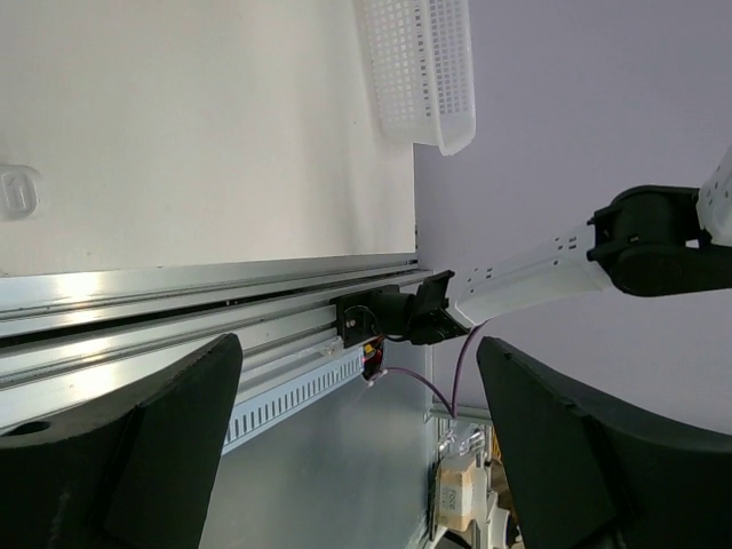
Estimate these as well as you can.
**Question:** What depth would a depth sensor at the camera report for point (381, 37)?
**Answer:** 64.3 centimetres.

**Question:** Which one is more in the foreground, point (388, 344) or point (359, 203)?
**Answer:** Point (359, 203).

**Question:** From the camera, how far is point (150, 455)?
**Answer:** 7.6 centimetres.

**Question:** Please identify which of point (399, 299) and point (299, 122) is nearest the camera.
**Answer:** Point (299, 122).

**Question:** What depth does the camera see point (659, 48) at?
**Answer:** 73.0 centimetres.

